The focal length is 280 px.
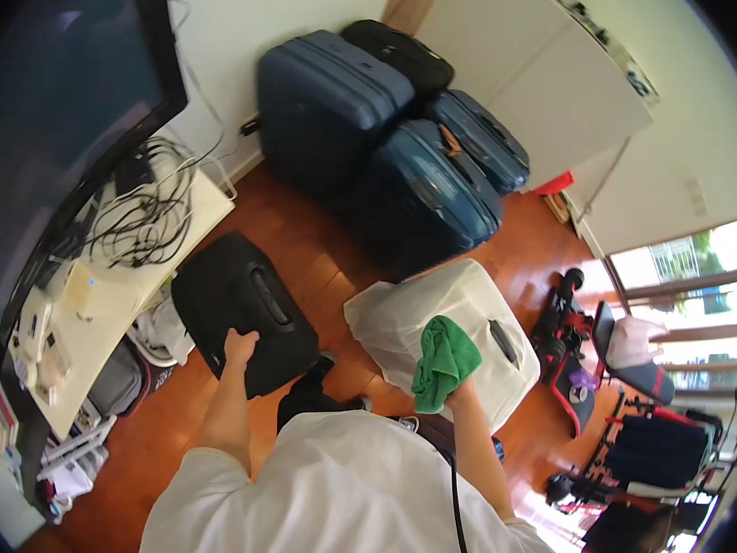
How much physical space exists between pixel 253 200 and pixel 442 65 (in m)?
1.04

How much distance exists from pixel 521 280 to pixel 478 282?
4.135 feet

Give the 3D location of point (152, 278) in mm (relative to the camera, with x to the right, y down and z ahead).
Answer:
(-458, 1, 475)

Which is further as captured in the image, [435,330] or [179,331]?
[179,331]

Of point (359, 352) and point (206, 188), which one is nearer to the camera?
point (206, 188)

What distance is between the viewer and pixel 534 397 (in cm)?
142.6

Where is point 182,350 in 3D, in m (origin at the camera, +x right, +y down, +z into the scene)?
(-0.628, 0.247, 0.784)

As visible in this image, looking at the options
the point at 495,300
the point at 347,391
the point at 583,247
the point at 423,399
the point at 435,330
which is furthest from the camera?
the point at 583,247

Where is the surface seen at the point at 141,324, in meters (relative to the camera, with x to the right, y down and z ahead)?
(-0.846, 0.172, 0.795)

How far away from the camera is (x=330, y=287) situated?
1358mm

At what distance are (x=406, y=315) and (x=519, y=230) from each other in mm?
1500

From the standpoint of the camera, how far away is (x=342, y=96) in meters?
0.72

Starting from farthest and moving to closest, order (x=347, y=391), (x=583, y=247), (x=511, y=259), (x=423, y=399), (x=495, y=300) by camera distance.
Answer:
(x=583, y=247), (x=511, y=259), (x=347, y=391), (x=495, y=300), (x=423, y=399)

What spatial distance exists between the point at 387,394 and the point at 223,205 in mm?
1178

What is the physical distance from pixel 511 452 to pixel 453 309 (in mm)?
1620

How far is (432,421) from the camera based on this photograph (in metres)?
1.09

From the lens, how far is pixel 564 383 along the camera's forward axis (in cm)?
156.2

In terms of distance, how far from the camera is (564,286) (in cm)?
164.1

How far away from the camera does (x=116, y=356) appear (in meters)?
0.63

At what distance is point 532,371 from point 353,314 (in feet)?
2.71

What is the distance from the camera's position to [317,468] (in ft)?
0.78

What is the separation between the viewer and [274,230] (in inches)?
47.94

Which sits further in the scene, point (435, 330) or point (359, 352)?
point (359, 352)
